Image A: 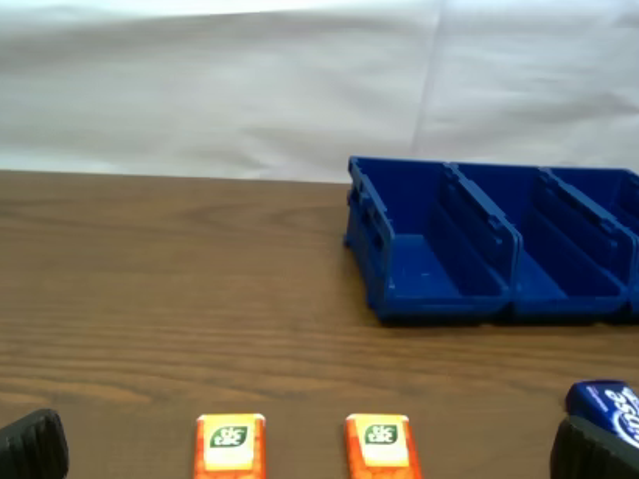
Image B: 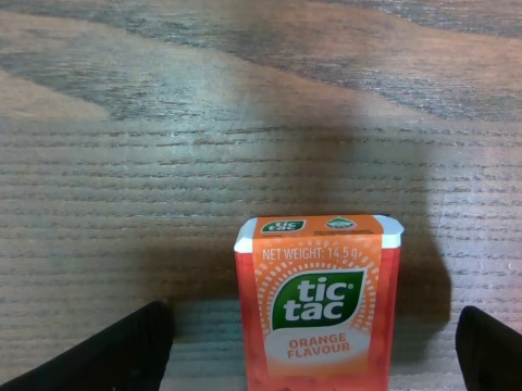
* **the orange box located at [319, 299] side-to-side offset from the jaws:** right 0.3 cm
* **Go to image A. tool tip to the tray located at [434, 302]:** 29.0 cm
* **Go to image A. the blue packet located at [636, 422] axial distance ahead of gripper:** 16.3 cm
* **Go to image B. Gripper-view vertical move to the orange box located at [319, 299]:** up
